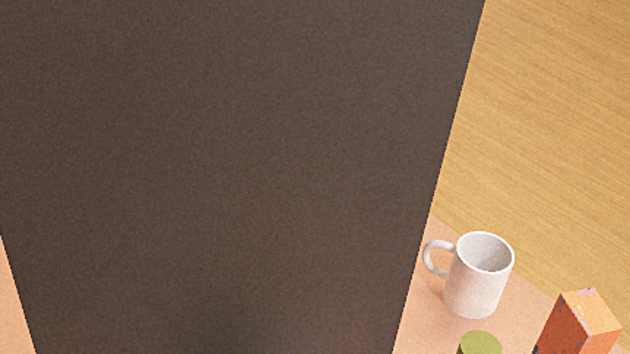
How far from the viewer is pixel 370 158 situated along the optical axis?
41.5 cm

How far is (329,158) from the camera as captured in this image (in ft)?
1.365

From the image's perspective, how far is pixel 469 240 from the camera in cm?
80.3

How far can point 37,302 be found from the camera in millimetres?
507

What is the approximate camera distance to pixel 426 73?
37.7 centimetres

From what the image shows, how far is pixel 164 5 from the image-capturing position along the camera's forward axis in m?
0.362

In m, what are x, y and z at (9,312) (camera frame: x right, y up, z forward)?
(-0.310, -0.139, 0.759)

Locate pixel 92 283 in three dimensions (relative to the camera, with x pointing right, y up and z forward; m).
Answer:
(-0.147, -0.071, 0.492)

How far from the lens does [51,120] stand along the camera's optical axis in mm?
409

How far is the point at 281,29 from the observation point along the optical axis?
36.6 cm

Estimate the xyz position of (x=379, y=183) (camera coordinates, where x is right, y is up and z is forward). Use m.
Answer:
(0.039, -0.004, 0.426)

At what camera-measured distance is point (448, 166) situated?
2.042 metres
